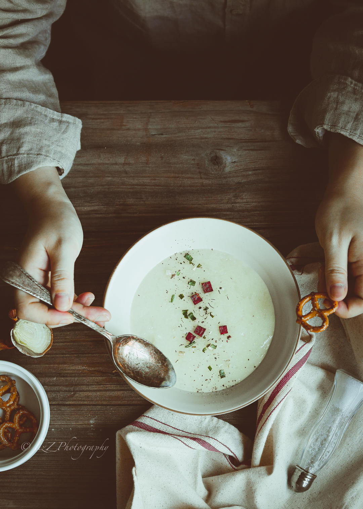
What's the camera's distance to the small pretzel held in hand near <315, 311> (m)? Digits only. 0.392
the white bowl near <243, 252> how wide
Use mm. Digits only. 209
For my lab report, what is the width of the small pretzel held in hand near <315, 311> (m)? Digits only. 0.038
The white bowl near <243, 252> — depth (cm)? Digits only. 47.0
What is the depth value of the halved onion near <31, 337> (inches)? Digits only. 17.2
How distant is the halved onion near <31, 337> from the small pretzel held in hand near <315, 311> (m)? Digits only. 0.286
